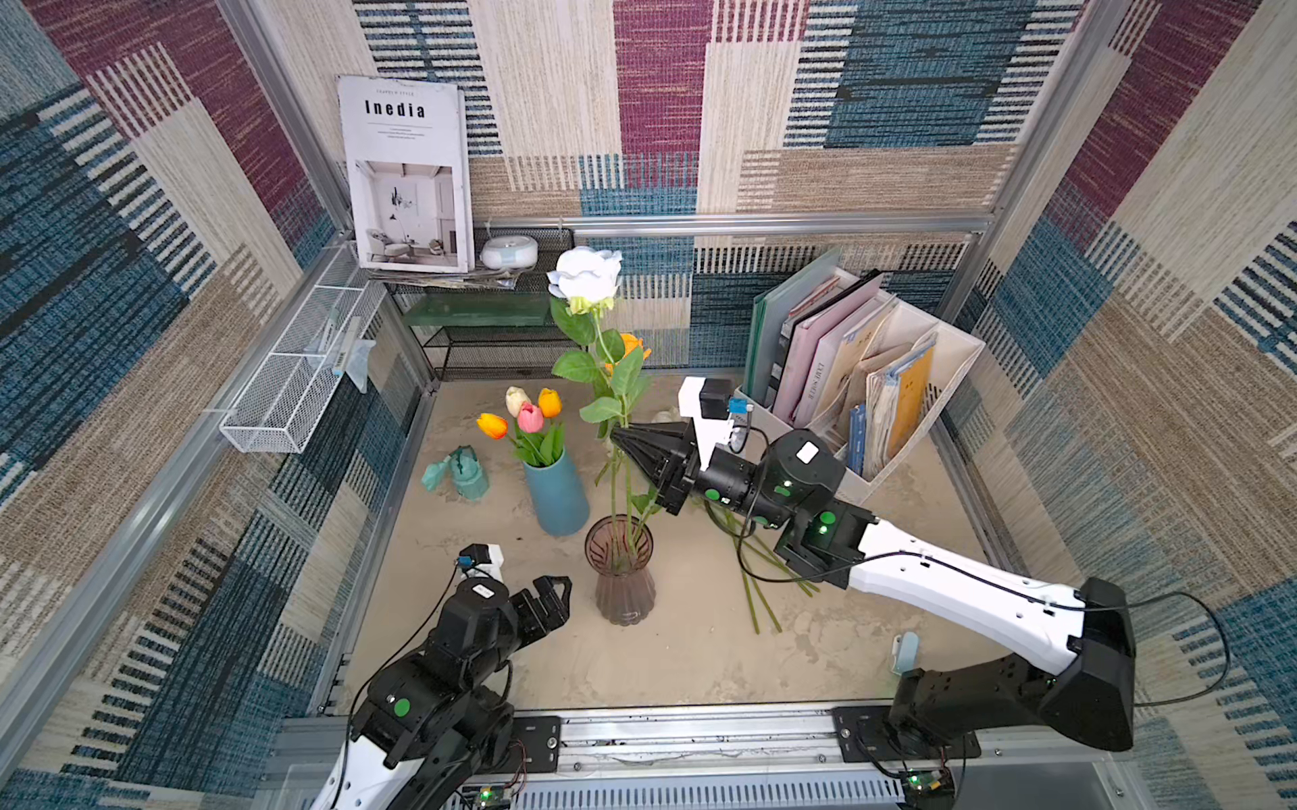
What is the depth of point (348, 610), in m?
0.937
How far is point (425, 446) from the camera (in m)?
1.108
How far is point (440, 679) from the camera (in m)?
0.541
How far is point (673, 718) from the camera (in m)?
0.784
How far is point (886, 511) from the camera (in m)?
0.989
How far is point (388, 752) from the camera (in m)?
0.476
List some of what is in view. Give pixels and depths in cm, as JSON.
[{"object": "orange red tulip", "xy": [496, 426], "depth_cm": 74.3}, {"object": "blue cylindrical vase", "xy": [554, 484], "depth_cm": 81.3}, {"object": "pink book", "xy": [797, 369], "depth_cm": 93.4}, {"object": "teal small watering can", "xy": [461, 470], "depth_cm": 95.5}, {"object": "green folder", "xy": [758, 367], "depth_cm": 101.0}]
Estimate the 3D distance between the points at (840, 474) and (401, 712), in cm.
47.3
